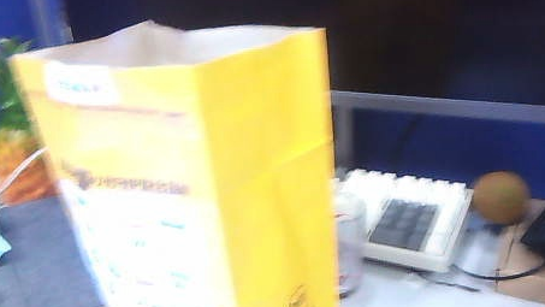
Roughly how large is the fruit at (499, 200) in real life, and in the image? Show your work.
Physical span ≈ 5.8 cm
Opposite edges: (495, 223), (506, 171)
Span in the image = sqrt((506 - 495)^2 + (223 - 171)^2) = 53 px
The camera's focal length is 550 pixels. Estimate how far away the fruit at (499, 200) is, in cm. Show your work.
Depth = focal length * physical span / span in the image = 550 * 5.8 / 53 = 60.2 cm
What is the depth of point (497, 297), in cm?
53.6
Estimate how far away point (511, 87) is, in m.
0.49
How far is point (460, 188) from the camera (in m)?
0.62
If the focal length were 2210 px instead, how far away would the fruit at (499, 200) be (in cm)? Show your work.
Depth = focal length * physical span / span in the image = 2210 * 5.8 / 53 = 241.8 cm
